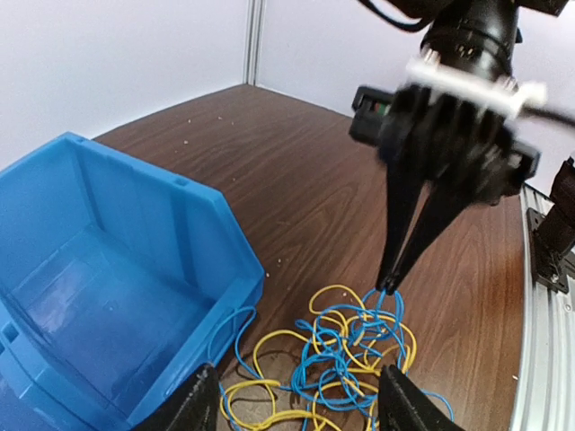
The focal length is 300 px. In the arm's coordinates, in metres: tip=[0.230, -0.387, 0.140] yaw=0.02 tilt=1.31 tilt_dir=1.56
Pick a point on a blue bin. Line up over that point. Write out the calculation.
Blue bin: at (128, 258)
Where the gripper would land: below the picture
Gap right in the picture ≈ -0.157 m
Gap up in the picture ≈ 0.148 m
Picture right, in the arm's axes = (cos(yaw), sin(yaw)) = (cos(0.02), sin(0.02)) = (1.000, 0.020)
Picture up, in the arm's axes = (-sin(yaw), cos(yaw)) = (-0.020, 1.000)
Move = gap right × picture right + gap up × picture up = -0.157 × (1.000, 0.020) + 0.148 × (-0.020, 1.000) = (-0.160, 0.145) m
Goal = tip + move = (0.230, -0.387) + (-0.160, 0.145) = (0.070, -0.242) m
Length of the move = √((-0.160)² + 0.145²) = 0.216 m
Lined up before the move (within 0.02 m)? 0.216 ≥ 0.02, so no
